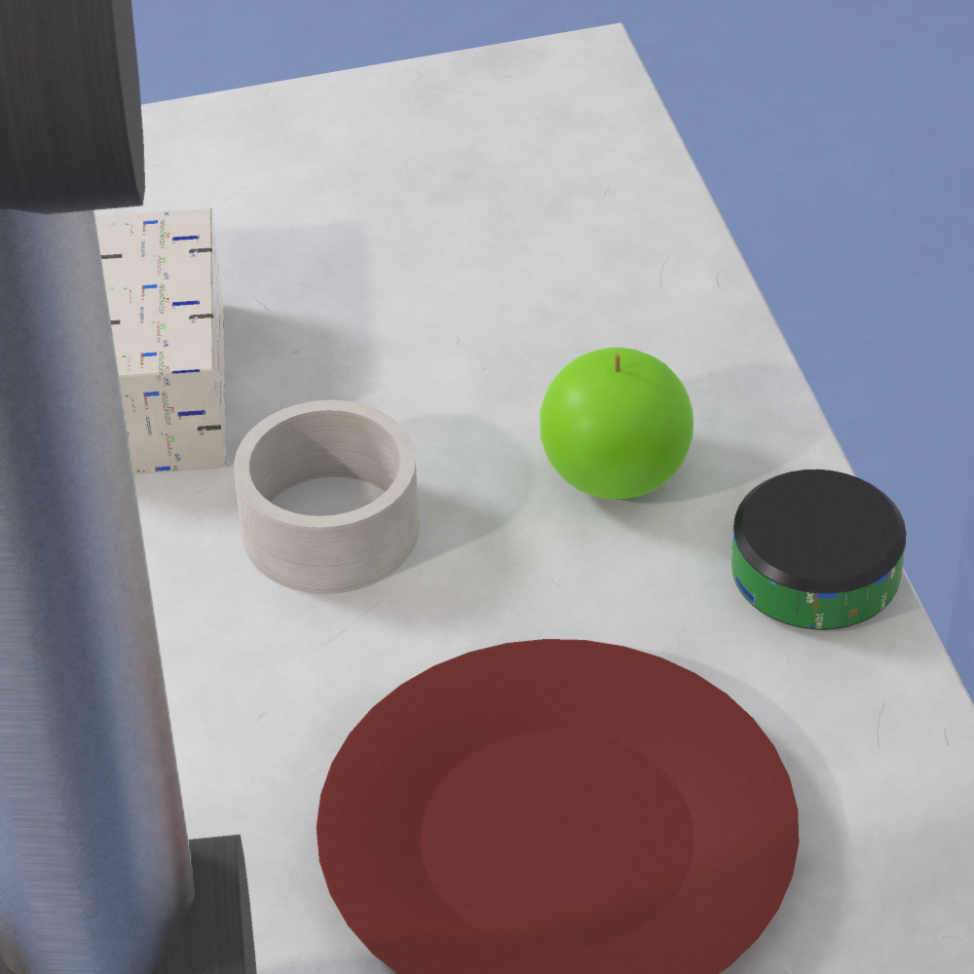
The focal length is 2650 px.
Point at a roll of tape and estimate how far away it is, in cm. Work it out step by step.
Location: (319, 454)
Edge pixels: (320, 400), (332, 593)
Size in pixels = √((332 − 320)² + (593 − 400)²) = 193 px
Real size ≈ 10.2 cm
Depth = focal length × real size ÷ size in pixels = 2650 × 10.2 ÷ 193 = 140.1 cm
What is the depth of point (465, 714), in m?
1.26
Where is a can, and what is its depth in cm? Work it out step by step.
Location: (818, 548)
Edge pixels: (733, 540), (903, 557)
Size in pixels = √((903 − 733)² + (557 − 540)²) = 171 px
Real size ≈ 8.3 cm
Depth = focal length × real size ÷ size in pixels = 2650 × 8.3 ÷ 171 = 128.6 cm
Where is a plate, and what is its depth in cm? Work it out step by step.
Location: (557, 817)
Edge pixels: (318, 806), (796, 806)
Size in pixels = 796 − 318 = 478 px
Real size ≈ 21.8 cm
Depth = focal length × real size ÷ size in pixels = 2650 × 21.8 ÷ 478 = 120.9 cm
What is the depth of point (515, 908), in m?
1.19
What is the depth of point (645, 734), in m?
1.25
